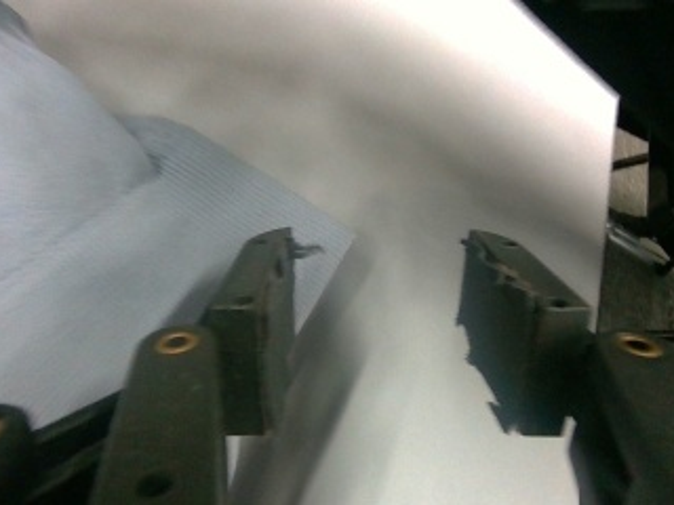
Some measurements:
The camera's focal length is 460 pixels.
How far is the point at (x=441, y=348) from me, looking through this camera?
Approximately 0.153 meters
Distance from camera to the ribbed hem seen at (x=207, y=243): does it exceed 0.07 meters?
Yes
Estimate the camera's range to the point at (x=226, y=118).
Approximately 0.173 meters
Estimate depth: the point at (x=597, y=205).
Approximately 0.208 meters
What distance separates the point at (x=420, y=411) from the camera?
Approximately 0.140 meters
